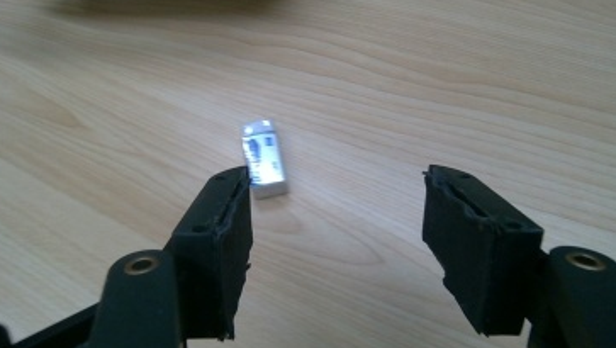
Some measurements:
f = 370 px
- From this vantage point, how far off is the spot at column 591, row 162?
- Its depth is about 18.4 centimeters.
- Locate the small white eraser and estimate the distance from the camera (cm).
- column 263, row 165, 18.2 centimeters
